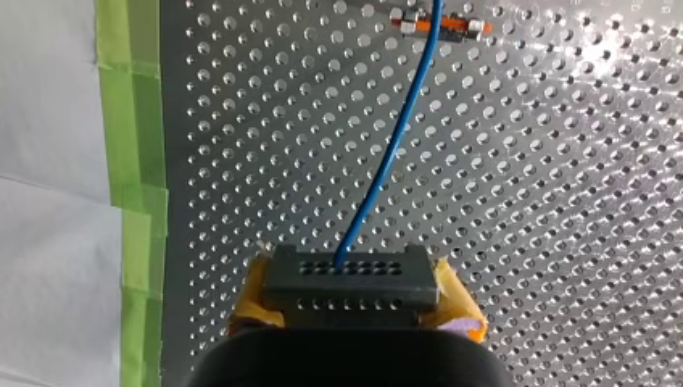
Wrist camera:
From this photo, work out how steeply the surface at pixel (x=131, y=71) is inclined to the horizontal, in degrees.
0 degrees
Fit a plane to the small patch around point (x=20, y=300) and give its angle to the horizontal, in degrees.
5 degrees
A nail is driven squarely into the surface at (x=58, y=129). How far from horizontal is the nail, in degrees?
88 degrees
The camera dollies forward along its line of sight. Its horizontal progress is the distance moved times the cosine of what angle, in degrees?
68 degrees
